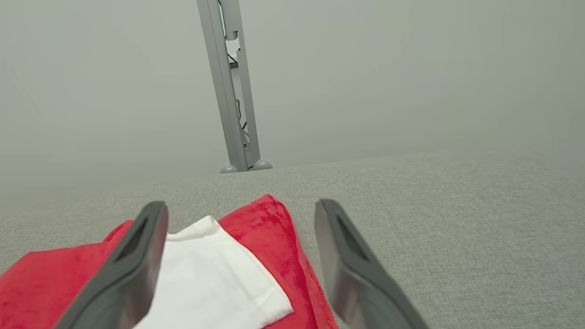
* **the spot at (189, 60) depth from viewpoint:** 656 mm
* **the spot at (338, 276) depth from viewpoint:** 89 mm
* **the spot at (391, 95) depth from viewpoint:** 709 mm
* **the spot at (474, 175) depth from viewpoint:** 401 mm
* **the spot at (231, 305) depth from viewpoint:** 228 mm
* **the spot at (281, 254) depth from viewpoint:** 283 mm
